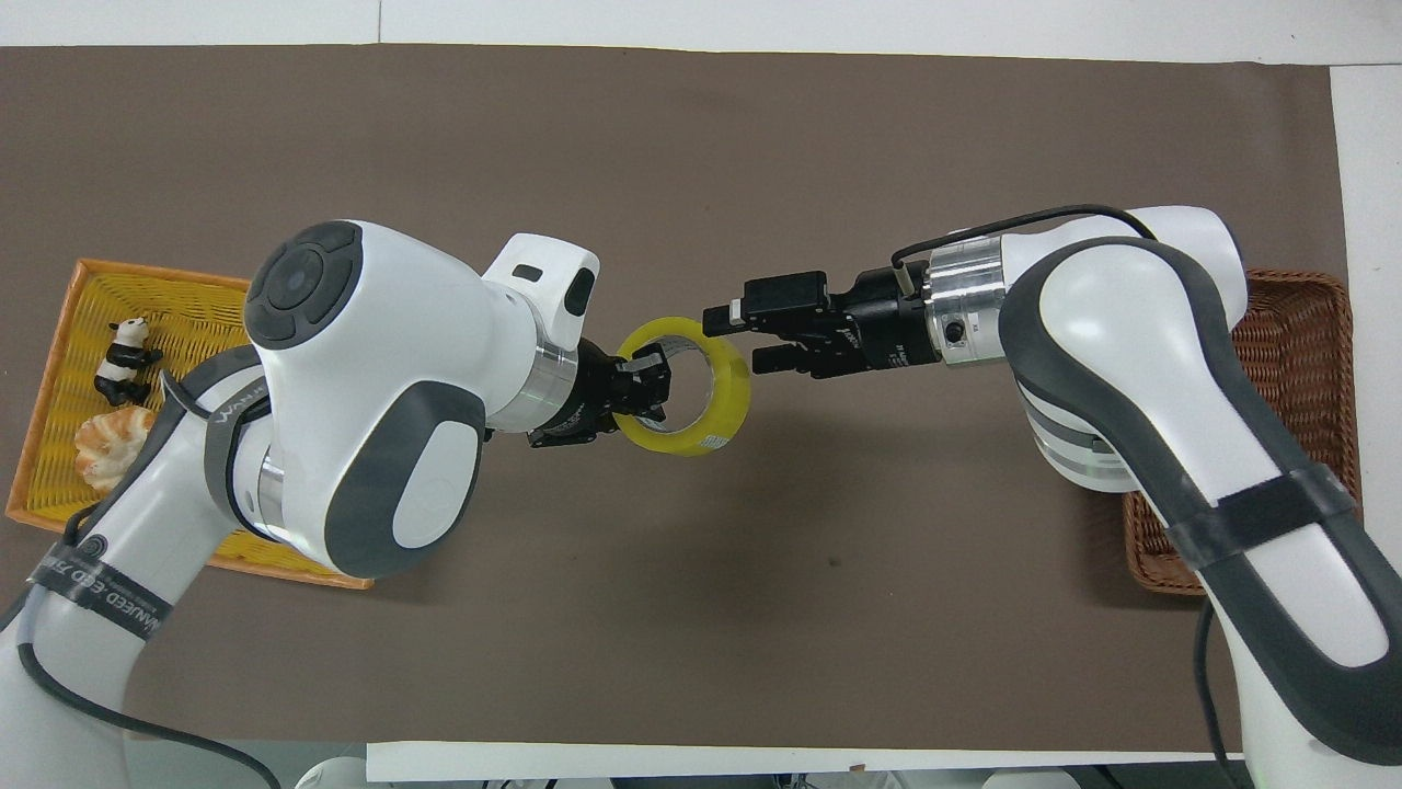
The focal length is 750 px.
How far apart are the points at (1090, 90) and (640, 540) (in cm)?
74.2
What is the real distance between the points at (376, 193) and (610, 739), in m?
0.673
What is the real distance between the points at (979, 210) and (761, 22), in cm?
34.1
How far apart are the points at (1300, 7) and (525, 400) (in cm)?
103.7
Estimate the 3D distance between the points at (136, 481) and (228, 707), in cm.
54.9
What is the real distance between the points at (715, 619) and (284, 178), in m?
0.713
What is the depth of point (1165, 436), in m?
0.338
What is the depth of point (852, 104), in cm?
88.2
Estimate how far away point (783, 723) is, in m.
0.818
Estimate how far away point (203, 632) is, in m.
0.816
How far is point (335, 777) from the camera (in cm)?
88.6
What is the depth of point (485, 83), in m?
0.882
